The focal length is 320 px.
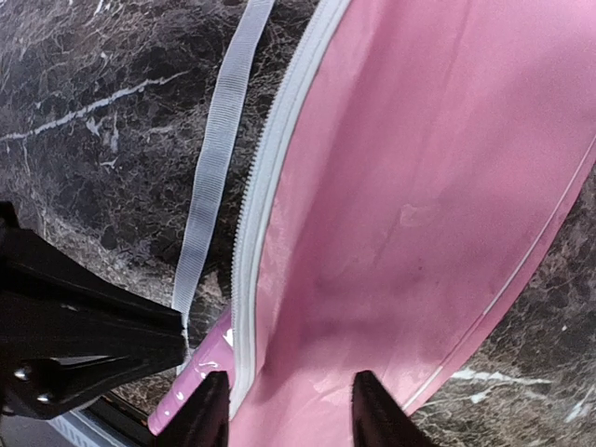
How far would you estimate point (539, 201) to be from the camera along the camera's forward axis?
4.54 inches

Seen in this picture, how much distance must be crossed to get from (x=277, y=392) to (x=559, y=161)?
0.176m

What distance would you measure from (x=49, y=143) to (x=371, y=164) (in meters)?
0.250

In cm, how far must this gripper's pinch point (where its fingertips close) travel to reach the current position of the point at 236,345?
3.7

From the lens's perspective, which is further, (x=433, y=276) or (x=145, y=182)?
(x=145, y=182)

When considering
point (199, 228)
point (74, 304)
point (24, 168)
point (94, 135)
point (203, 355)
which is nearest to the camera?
point (74, 304)

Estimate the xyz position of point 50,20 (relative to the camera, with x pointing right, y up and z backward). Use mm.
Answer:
(-237, 202, -209)

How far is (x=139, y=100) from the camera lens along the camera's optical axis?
0.179 metres

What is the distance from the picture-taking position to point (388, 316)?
13.8 centimetres

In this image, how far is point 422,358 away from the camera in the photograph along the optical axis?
5.33 inches

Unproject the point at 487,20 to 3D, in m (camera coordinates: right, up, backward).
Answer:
(0.096, 0.099, -0.112)

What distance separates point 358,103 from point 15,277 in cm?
15.6

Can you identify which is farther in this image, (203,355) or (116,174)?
(116,174)

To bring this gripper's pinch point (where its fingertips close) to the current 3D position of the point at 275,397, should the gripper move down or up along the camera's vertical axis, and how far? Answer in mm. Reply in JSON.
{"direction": "down", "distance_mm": 34}

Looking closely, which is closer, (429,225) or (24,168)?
(429,225)

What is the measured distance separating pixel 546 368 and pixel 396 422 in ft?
0.441

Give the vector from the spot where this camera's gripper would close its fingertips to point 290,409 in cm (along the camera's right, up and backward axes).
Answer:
(0.0, -4.4, -5.3)

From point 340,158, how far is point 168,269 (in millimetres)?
118

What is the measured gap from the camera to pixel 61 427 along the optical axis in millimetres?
241

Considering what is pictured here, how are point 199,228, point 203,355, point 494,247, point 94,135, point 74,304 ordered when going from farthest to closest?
1. point 94,135
2. point 199,228
3. point 203,355
4. point 494,247
5. point 74,304

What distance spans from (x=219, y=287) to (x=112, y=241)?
0.282 feet

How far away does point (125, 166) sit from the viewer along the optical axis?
18.5cm

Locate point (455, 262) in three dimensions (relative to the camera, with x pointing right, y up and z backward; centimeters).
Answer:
(7.4, -1.7, -12.9)

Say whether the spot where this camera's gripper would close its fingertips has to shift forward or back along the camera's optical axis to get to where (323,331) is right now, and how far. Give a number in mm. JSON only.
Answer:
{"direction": "forward", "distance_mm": 50}

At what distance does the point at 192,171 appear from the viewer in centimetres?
17.1

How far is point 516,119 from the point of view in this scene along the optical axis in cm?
11.4

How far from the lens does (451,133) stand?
0.124 meters
